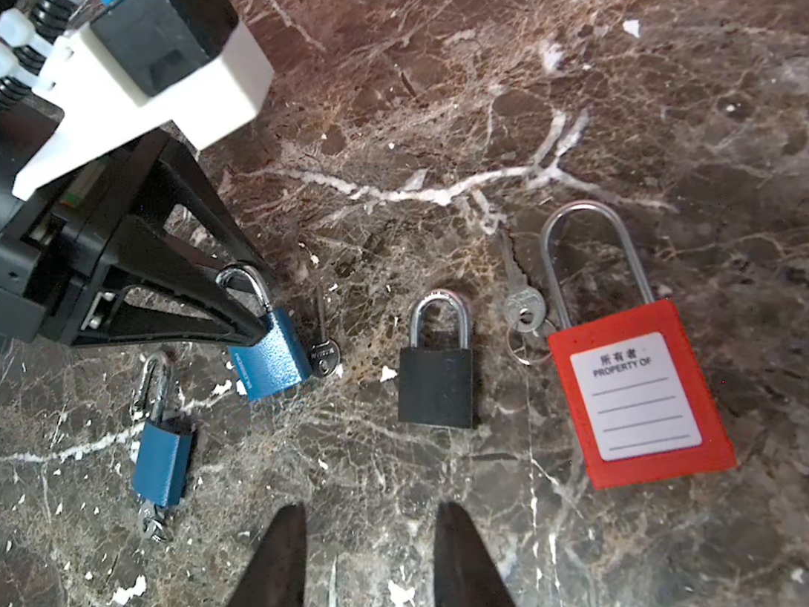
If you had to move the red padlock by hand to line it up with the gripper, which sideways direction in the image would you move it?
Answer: left
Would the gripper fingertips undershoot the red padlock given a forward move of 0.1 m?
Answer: Nope
